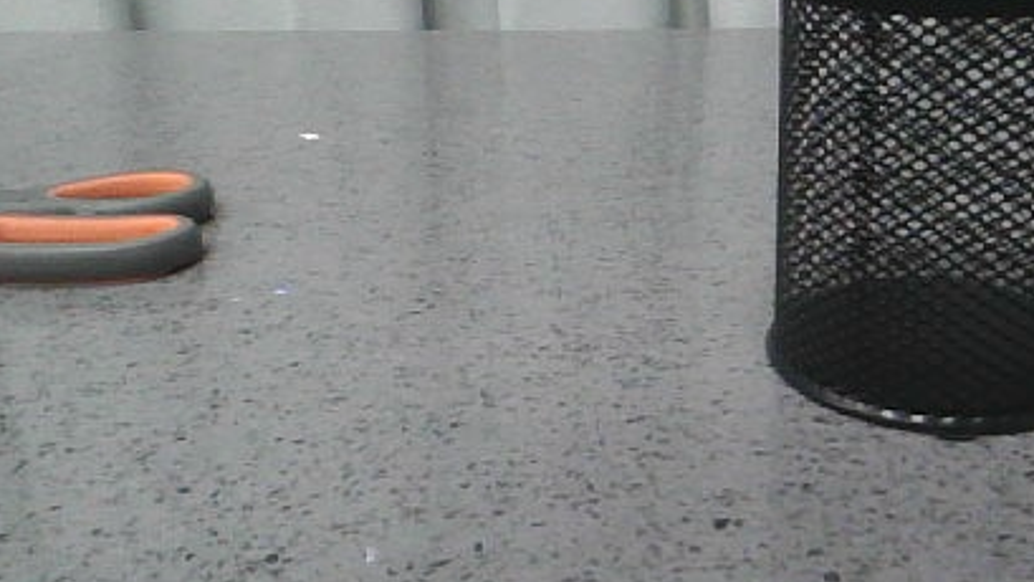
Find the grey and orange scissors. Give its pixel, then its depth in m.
(82, 229), 0.371 m
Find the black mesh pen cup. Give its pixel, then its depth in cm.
(959, 163), 24.9 cm
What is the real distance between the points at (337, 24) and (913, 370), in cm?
49.5
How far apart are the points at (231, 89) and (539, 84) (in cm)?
18.8
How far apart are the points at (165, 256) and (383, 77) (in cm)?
34.8
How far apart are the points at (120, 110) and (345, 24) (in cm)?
13.7
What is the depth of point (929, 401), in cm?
26.9
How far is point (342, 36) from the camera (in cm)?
67.2
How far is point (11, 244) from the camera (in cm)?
37.0
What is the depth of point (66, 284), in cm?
34.7
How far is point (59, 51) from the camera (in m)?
0.669
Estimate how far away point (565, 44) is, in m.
0.677
